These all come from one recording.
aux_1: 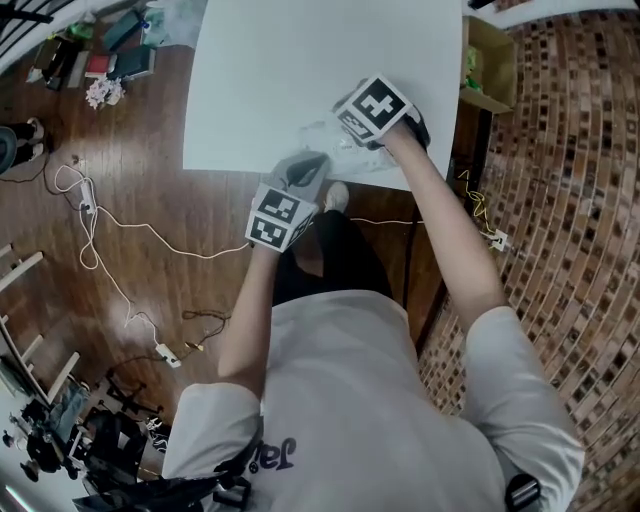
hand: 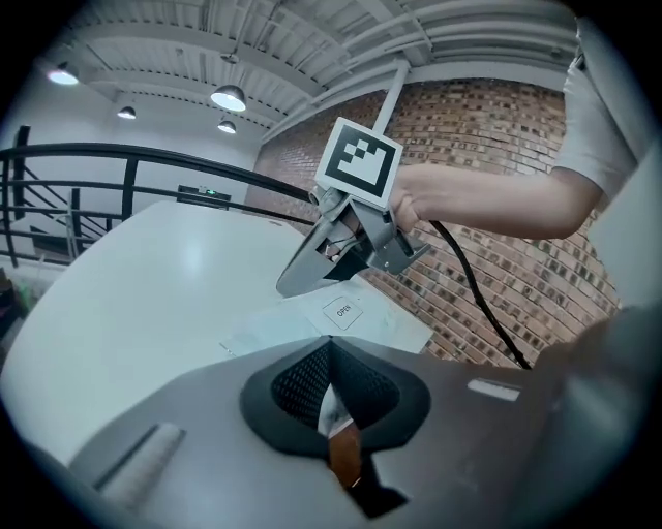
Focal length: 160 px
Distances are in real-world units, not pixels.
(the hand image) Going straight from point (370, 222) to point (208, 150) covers 6213 mm.
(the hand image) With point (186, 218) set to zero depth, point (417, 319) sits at -62 mm.
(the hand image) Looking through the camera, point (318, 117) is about 1968 mm away.
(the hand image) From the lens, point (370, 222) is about 128 mm away.
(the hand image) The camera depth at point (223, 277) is 225 mm.
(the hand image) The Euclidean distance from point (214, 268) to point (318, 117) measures 2900 mm.
